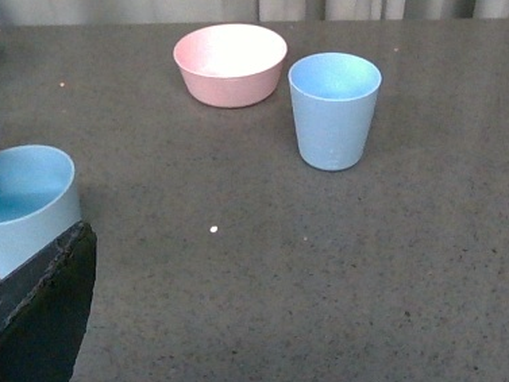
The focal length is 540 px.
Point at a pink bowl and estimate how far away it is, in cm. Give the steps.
Position in the image: (231, 62)
Endpoints: (178, 65), (281, 65)
Size in the image = 281 - 178 = 103 px
True size ≈ 11.2 cm
Distance from the camera = focal length × true size / size in the image = 540 × 11.2 / 103 = 58.7 cm
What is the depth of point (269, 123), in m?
0.539
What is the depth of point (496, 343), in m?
0.332
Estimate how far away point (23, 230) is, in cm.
32.5
